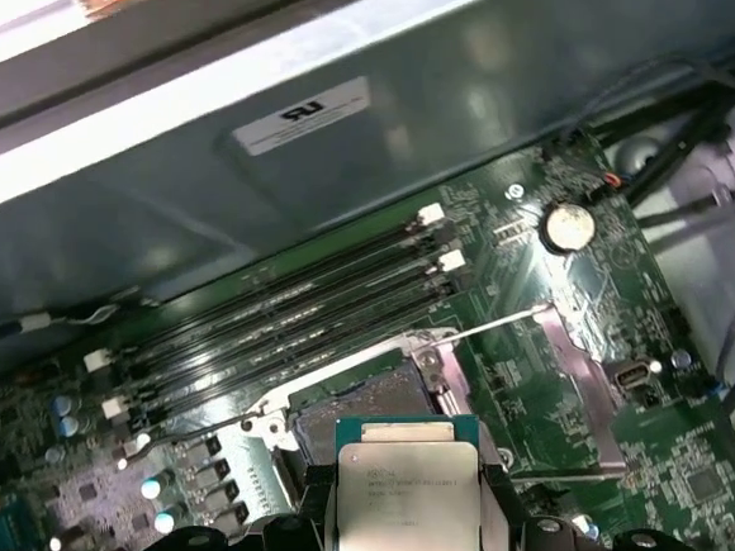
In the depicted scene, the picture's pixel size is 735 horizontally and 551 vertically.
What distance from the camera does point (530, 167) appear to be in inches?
8.65

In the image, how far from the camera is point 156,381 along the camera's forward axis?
214 mm

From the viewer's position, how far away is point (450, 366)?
20.2cm

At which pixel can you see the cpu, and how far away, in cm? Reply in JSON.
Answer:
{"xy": [409, 497], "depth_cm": 14.8}

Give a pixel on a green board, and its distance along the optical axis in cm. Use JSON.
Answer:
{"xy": [572, 309], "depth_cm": 21.4}

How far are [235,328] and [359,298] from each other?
55mm

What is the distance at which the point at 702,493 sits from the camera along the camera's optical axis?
0.672 feet

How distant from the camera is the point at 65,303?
0.174 m

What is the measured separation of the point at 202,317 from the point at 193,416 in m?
0.043

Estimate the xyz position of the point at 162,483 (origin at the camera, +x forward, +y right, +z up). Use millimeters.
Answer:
(209, -86, -87)

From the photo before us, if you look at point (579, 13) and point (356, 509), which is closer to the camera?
point (579, 13)

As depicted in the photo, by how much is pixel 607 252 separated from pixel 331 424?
140 millimetres

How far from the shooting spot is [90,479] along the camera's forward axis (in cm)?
21.5

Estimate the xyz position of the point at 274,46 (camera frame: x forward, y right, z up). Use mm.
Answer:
(71, -13, 32)

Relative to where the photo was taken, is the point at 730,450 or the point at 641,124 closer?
the point at 730,450

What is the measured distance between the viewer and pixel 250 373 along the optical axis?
214 millimetres

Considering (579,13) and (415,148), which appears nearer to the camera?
(579,13)

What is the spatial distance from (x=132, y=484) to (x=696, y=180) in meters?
0.291

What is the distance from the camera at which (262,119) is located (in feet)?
0.343
